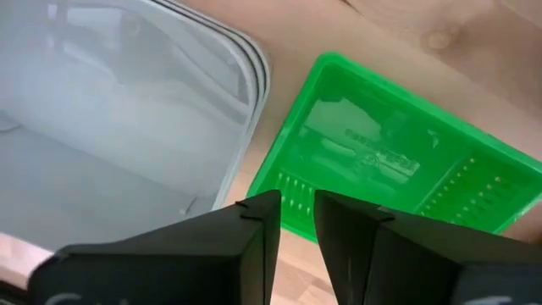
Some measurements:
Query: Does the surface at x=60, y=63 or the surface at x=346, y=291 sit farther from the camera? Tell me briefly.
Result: The surface at x=60, y=63, it's more distant.
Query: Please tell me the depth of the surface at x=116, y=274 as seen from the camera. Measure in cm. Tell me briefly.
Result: The camera is 3.6 cm from the surface at x=116, y=274.
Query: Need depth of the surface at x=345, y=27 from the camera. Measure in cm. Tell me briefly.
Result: Around 19.4 cm.
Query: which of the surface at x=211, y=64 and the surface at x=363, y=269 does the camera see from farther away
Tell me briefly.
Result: The more distant is the surface at x=211, y=64.
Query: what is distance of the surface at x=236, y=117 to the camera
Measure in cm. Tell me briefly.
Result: Estimated at 22.2 cm.
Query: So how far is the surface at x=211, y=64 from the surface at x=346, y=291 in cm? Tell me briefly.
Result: Estimated: 18.6 cm.
